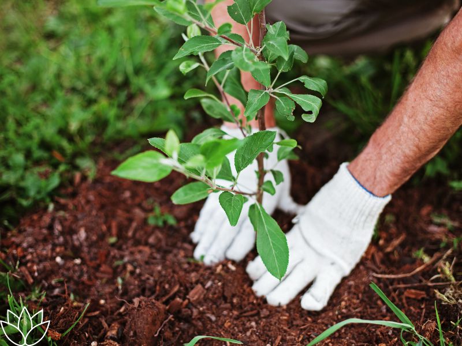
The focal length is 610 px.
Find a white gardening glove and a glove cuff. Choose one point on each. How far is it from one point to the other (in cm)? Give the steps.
White gardening glove: pixel (323, 243), depth ≈ 84.0 cm
Glove cuff: pixel (354, 200), depth ≈ 80.9 cm
Gap in the image plane ≈ 7.2 cm
Depth gap = 84.0 − 80.9 = 3.1 cm
Total distance = √(gap in the image plane² + depth gap²) = √(7.2² + 3.1²) = 7.8 cm
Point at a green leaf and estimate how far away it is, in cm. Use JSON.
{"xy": [269, 241], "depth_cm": 70.0}
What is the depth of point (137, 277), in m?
0.845
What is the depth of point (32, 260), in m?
0.844
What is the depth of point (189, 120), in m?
1.081
